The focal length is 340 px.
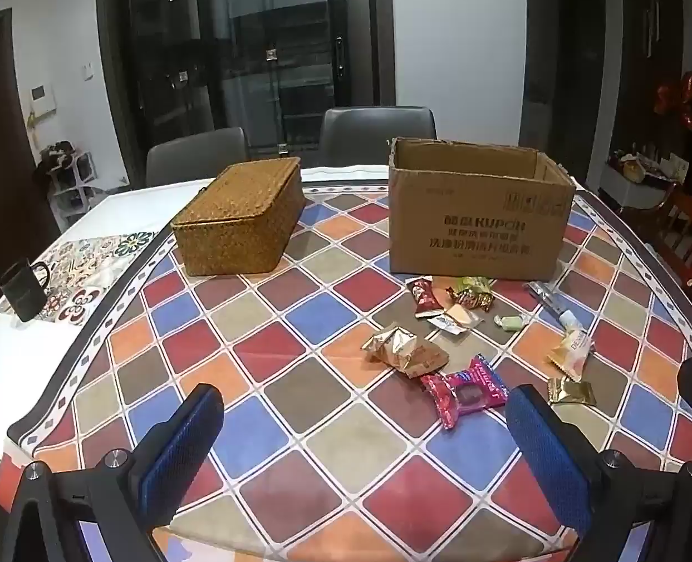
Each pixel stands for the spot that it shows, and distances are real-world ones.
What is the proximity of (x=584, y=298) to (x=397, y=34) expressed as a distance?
4.435 feet

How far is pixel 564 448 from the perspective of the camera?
66 mm

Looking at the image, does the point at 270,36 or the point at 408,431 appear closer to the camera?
the point at 408,431

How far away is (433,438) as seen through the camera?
0.908 ft

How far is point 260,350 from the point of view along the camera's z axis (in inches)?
14.97

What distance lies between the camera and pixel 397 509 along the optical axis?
0.744 ft

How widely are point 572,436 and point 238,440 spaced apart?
0.29 metres

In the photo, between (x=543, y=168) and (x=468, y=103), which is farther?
(x=468, y=103)

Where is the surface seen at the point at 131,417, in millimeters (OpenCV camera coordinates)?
(-244, 150, 309)

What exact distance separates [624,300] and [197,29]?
2024 mm

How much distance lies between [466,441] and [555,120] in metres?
3.78

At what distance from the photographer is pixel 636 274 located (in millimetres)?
425

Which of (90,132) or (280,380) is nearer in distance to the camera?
(280,380)

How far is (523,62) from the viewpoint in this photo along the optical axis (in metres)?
1.16

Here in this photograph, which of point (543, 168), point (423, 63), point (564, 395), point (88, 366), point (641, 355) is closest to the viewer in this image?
point (564, 395)

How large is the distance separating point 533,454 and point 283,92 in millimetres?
1789

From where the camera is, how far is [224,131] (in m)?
0.94

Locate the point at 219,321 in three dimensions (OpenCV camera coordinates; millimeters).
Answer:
(-165, 52, 424)

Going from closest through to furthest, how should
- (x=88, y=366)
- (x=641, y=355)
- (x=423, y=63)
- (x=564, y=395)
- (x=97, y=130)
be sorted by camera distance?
1. (x=564, y=395)
2. (x=641, y=355)
3. (x=88, y=366)
4. (x=423, y=63)
5. (x=97, y=130)

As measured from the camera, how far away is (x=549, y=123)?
9.537 feet

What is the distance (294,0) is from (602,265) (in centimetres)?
164.1

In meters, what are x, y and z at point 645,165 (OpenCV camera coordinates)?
(2.108, -0.849, 1.629)

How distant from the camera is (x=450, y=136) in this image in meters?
1.45
